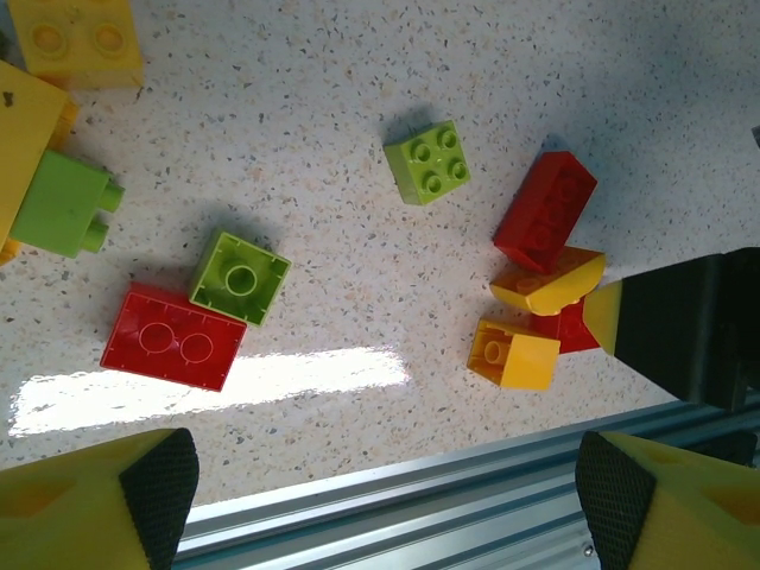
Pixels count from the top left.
Getting the fingertips onto the green brick at (56, 219) requires moving 110 mm to the left, 23 mm up and 76 mm forward.
Pointing the fingers straight at the green lego at (429, 166) calls for a shift of 20 mm to the right and 22 mm up.
In the pointing direction, the distance still to close between the jaws and the red lego at (164, 337) is 86 mm.
Relative to my fingers, the red lego at (164, 337) is on my left.
Looking down the gripper's axis, the fingertips are behind the green lego at (429, 166) by 158 mm.
